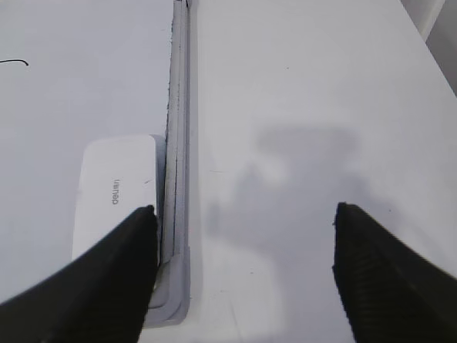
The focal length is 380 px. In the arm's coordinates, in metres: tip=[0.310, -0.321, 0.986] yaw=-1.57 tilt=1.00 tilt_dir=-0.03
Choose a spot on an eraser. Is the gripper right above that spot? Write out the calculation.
Eraser: pixel (112, 194)
Where the gripper would land: (230, 322)
Offset right in the picture ≈ -0.092 m
Offset up in the picture ≈ 0.087 m
Picture right, in the arm's axes = (cos(yaw), sin(yaw)) = (cos(-1.57), sin(-1.57)) = (0.001, -1.000)
Picture up, in the arm's axes = (-sin(yaw), cos(yaw)) = (1.000, 0.001)
Move = offset right * picture right + offset up * picture up = -0.092 * (0.001, -1.000) + 0.087 * (1.000, 0.001) = (0.087, 0.092) m
Target = tip + move = (0.310, -0.321) + (0.087, 0.092) = (0.397, -0.229) m
Distance to move = sqrt(0.087^2 + 0.092^2) = 0.127 m
Lined up (within 0.02 m)? 0.127 >= 0.02, so no
